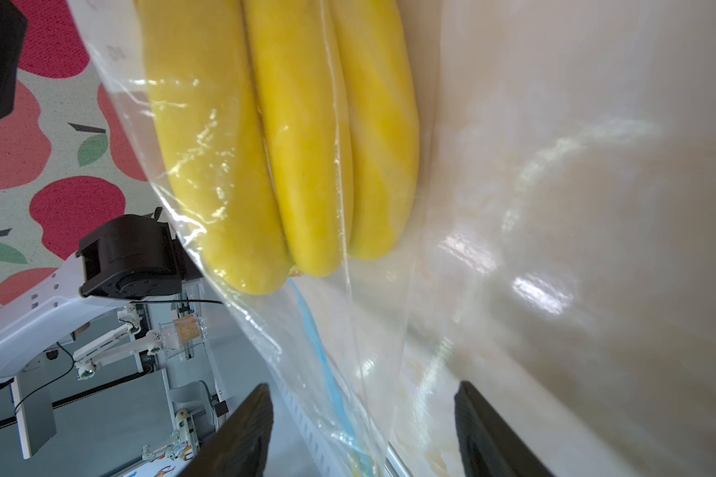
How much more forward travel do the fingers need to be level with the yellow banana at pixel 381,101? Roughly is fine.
5 cm
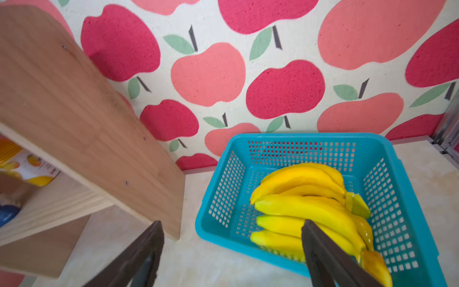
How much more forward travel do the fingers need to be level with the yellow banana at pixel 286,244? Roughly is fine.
10 cm
